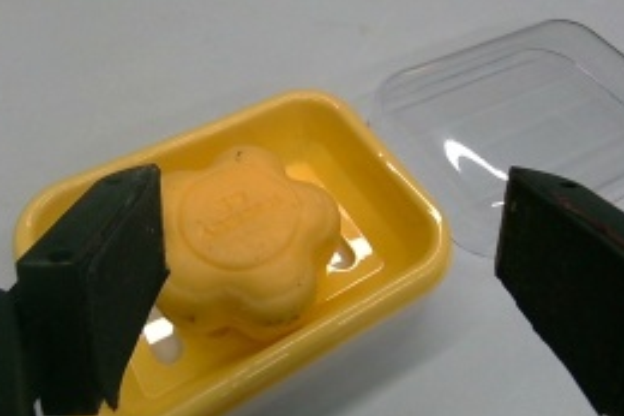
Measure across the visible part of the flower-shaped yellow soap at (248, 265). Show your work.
True size ≈ 6.0 cm
Edges: (246, 332), (254, 147)
Apparent size = sqrt((254 - 246)^2 + (332 - 147)^2) = 185 px
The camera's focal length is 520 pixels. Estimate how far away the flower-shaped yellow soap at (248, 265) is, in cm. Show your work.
Distance from the camera = focal length * true size / apparent size = 520 * 6.0 / 185 = 16.9 cm
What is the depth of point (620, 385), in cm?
7.0
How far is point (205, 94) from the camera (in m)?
0.253
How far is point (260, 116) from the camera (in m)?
0.201
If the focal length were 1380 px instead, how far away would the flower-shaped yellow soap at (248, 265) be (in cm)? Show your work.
Distance from the camera = focal length * true size / apparent size = 1380 * 6.0 / 185 = 44.8 cm
